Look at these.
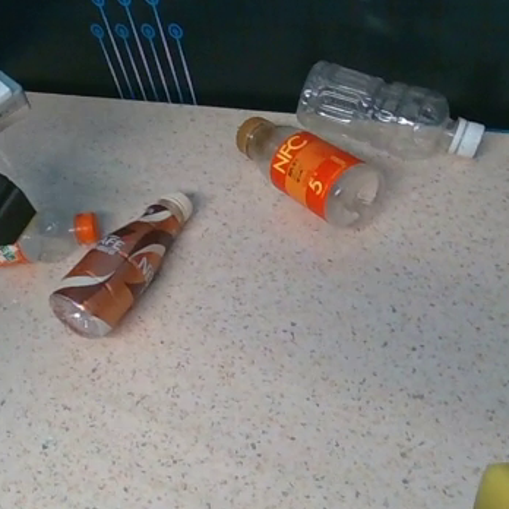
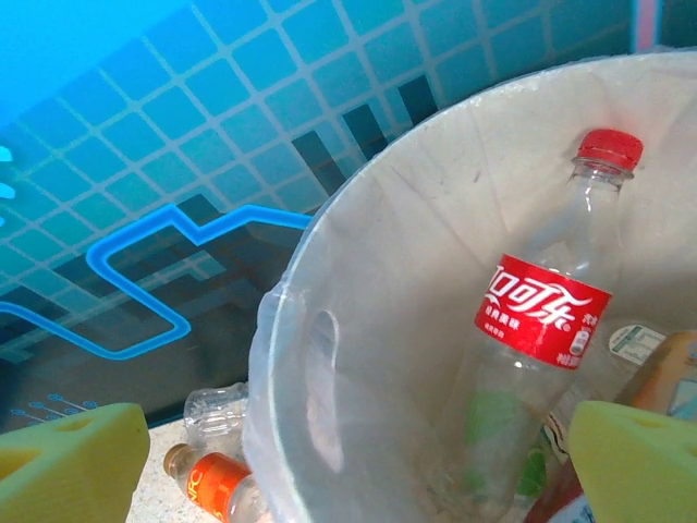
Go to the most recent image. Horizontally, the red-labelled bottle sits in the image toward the right.
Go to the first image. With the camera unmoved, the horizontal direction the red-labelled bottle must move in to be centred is right.
